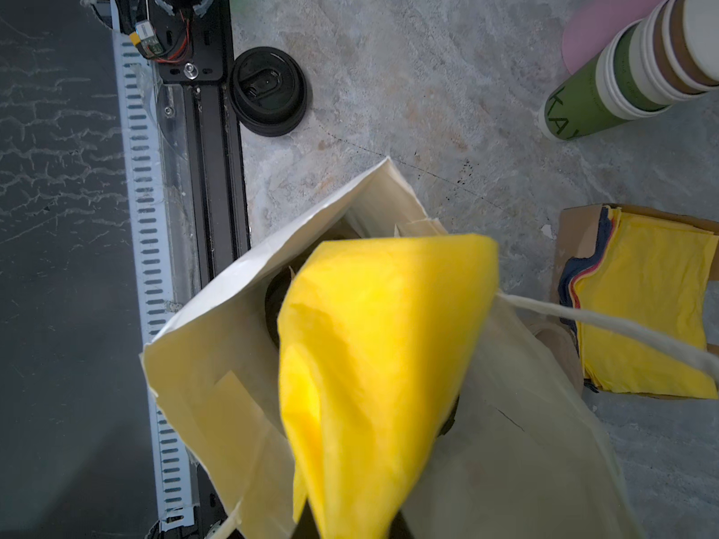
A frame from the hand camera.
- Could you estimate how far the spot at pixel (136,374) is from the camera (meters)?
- about 0.340 m
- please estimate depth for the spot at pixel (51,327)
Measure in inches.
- about 12.7 in
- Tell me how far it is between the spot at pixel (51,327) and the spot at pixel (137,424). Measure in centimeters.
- about 14.0 cm
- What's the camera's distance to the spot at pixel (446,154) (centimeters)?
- about 40.4 cm
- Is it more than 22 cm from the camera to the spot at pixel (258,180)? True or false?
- true
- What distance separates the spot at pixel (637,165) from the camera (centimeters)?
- about 45.6 cm
